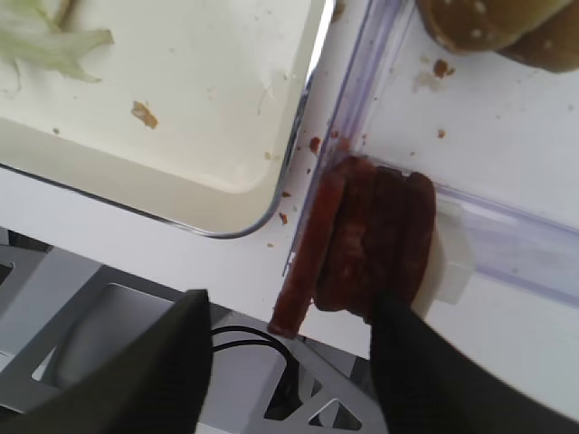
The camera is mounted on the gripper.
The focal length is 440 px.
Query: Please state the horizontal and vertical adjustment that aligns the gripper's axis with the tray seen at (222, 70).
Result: left: 2.8 cm, then up: 5.8 cm
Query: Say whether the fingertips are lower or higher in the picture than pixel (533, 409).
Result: higher
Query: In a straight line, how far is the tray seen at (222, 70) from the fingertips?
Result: 11.3 cm
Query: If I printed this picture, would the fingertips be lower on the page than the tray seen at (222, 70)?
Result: yes
